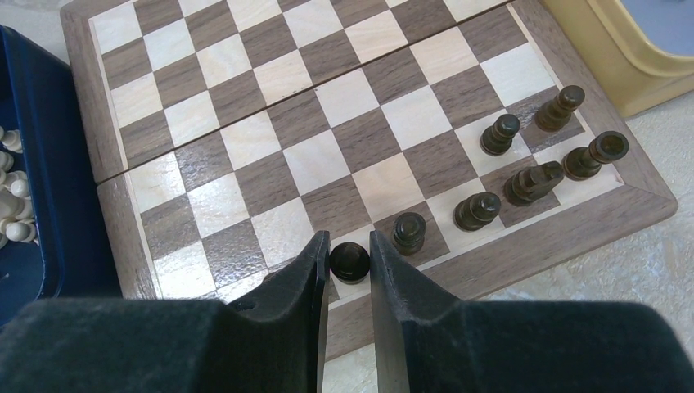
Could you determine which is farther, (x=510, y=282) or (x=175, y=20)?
(x=175, y=20)

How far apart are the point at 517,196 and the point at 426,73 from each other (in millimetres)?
86

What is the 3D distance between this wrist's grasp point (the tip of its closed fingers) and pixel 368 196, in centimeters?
4.7

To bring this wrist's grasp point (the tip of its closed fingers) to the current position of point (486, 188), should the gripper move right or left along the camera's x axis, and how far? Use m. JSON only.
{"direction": "right", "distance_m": 0.071}

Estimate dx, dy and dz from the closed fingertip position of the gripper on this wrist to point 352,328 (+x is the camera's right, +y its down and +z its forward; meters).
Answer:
(0.001, 0.049, 0.030)

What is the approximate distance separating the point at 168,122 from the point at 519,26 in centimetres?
21.6

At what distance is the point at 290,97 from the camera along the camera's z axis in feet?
0.695

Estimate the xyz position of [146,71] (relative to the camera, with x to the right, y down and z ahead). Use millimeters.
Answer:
(-134, -84, 228)

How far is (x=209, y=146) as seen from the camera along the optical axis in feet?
0.689

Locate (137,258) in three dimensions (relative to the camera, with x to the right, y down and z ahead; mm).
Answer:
(-123, 32, 201)

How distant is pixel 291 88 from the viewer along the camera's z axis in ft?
0.694

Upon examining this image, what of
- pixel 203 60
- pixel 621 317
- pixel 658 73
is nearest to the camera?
pixel 621 317

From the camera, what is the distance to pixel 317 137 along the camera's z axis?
203 millimetres

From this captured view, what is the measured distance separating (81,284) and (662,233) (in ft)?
1.029

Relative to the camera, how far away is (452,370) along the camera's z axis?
1.64 inches

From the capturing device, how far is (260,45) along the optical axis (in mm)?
221

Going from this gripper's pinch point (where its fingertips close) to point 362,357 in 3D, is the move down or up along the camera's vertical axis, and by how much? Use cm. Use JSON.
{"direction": "down", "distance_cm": 7.2}

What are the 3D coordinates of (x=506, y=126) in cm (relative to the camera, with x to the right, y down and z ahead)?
(7.1, -3.5, 16.5)

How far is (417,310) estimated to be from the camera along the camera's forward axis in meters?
0.070

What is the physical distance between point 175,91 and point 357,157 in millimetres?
124

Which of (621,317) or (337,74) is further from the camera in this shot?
(337,74)

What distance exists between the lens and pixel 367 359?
0.199 metres

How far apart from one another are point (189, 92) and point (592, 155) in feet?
0.733

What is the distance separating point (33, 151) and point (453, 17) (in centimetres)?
24.5

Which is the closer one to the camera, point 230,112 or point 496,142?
point 496,142

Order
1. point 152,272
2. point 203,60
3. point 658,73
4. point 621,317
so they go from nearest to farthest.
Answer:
point 621,317
point 658,73
point 152,272
point 203,60

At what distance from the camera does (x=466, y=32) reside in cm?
20.5
